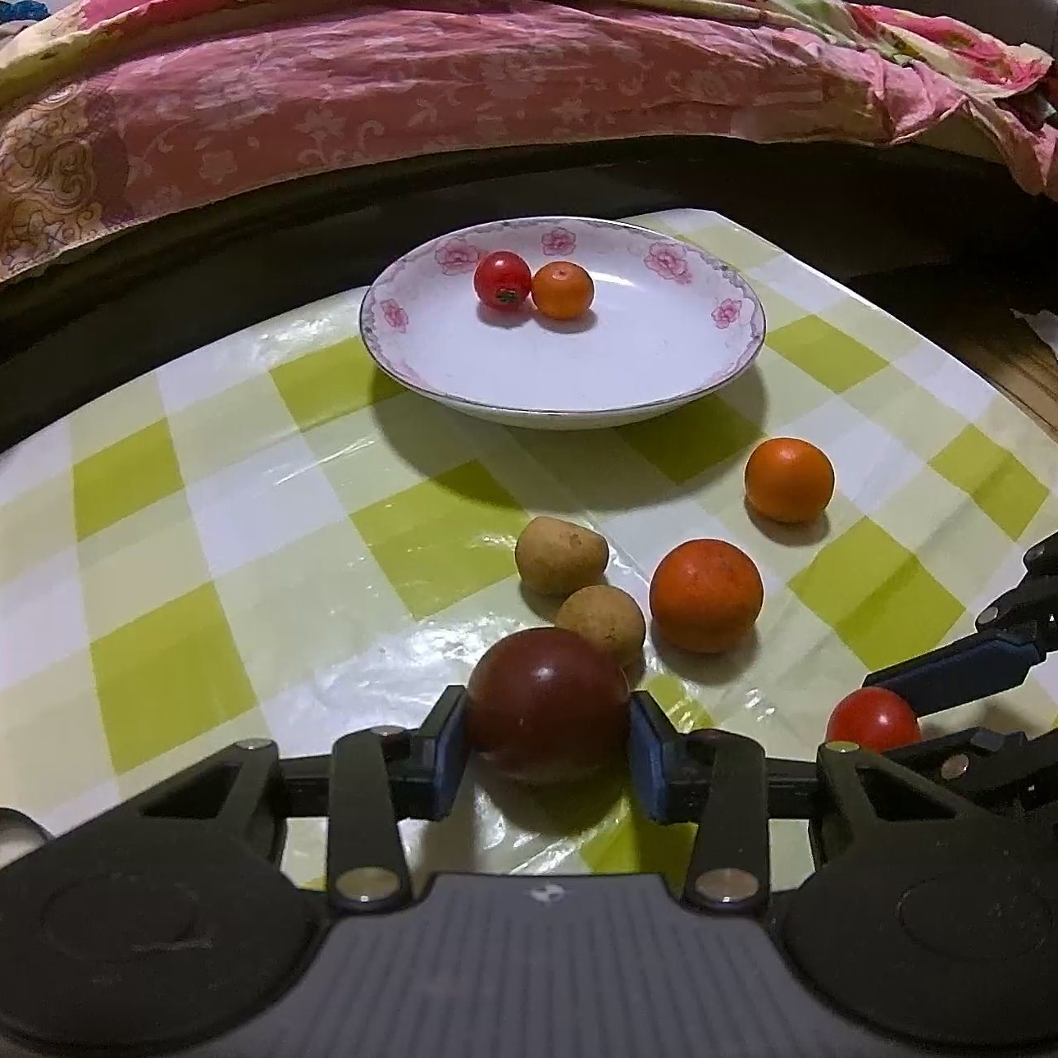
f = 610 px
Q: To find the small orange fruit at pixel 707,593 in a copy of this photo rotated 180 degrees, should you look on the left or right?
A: Left.
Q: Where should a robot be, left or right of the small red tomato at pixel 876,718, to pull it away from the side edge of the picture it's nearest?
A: Left.
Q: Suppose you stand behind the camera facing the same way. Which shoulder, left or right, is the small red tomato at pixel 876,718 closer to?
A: Right.
